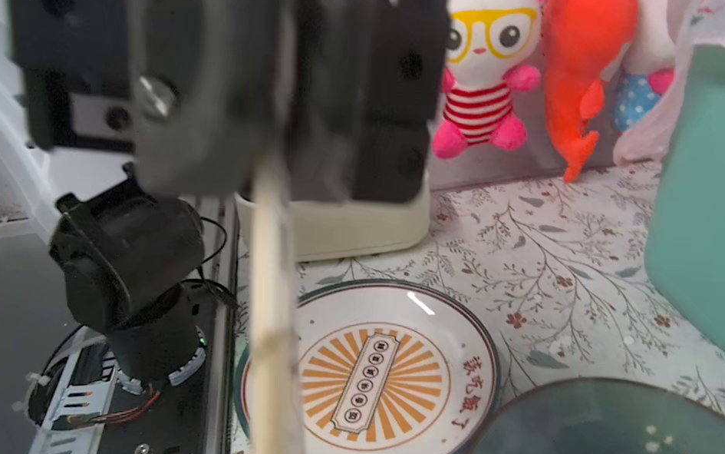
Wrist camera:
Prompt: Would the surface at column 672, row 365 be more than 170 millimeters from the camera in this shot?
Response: Yes.

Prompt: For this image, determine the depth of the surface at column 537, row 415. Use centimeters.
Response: Approximately 33.3 centimeters.

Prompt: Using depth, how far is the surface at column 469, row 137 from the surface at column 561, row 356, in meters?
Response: Approximately 0.298 meters.

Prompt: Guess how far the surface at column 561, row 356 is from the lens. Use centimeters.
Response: Approximately 40.9 centimeters.

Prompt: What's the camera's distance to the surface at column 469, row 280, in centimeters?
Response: Approximately 50.1 centimeters.

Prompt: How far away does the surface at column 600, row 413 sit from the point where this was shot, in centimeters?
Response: Approximately 33.4 centimeters.

